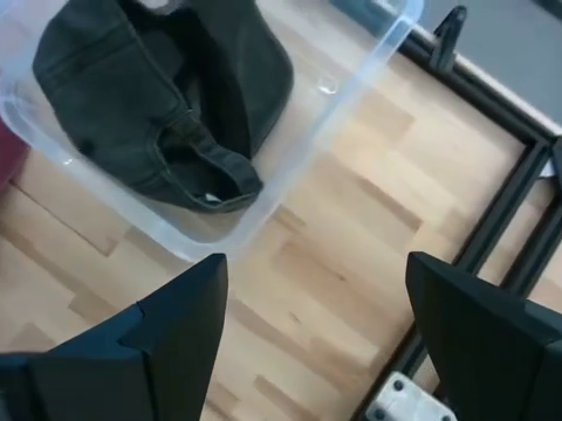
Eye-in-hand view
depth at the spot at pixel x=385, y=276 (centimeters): 39.0
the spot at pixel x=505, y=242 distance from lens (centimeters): 39.4
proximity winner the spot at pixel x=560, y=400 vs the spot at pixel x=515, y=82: spot at pixel x=560, y=400
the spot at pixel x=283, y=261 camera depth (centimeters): 38.5
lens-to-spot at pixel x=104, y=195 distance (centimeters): 24.0
